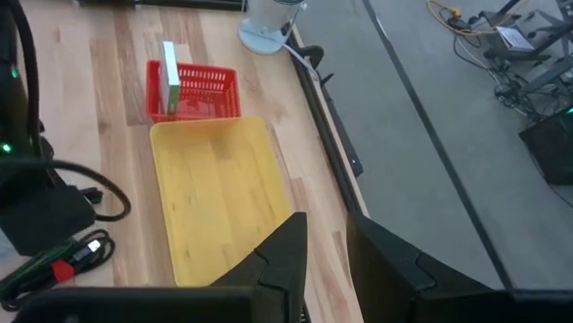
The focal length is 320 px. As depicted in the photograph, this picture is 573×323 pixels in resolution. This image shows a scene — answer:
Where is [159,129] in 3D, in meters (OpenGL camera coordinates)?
(-0.198, 0.050, -0.504)

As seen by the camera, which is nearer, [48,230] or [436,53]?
[48,230]

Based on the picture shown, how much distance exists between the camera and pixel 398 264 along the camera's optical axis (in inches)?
2.64

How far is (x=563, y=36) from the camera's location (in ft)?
8.519

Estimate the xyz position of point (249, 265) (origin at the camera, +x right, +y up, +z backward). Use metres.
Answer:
(-0.008, -0.022, -0.067)

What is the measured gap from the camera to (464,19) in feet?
9.402

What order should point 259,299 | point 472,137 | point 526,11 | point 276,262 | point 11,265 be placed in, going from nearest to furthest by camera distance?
point 259,299
point 276,262
point 11,265
point 472,137
point 526,11

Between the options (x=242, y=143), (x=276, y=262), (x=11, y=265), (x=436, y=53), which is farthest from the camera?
(x=436, y=53)

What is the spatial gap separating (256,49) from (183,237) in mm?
436

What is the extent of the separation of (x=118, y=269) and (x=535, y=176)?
2.731 metres

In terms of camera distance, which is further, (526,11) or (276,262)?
(526,11)

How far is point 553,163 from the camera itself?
2194mm

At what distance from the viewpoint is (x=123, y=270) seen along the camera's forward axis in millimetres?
450

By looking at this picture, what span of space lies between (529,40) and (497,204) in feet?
5.882

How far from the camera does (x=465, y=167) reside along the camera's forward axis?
6.715 feet

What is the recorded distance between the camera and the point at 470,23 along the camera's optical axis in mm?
2830

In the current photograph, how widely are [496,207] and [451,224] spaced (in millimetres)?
441

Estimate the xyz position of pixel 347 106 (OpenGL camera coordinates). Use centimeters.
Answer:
(38.0, 34.2, -196.5)

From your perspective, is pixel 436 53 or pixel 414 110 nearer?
pixel 414 110

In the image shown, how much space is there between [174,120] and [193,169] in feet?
0.288

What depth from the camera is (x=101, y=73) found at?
57.3 cm

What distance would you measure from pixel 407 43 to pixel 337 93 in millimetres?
925

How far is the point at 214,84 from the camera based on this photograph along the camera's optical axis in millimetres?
614
